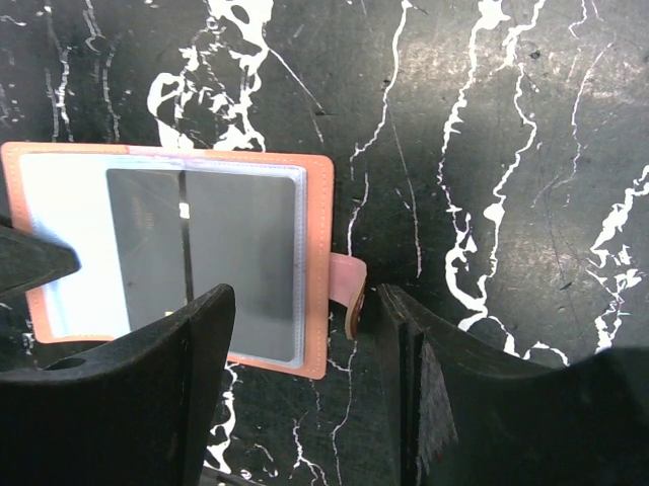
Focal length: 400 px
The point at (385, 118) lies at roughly 0.153 metres from the camera.
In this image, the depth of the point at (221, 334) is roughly 0.128 metres.
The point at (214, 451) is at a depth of 0.229 metres.
